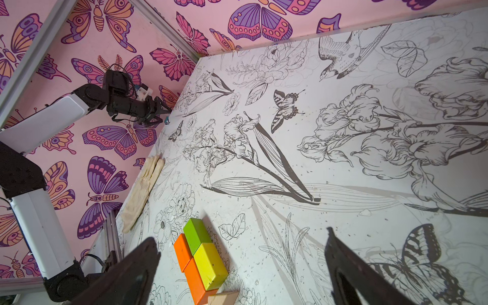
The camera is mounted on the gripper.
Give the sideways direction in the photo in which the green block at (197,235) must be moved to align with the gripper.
right
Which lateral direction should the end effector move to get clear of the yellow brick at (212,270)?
right
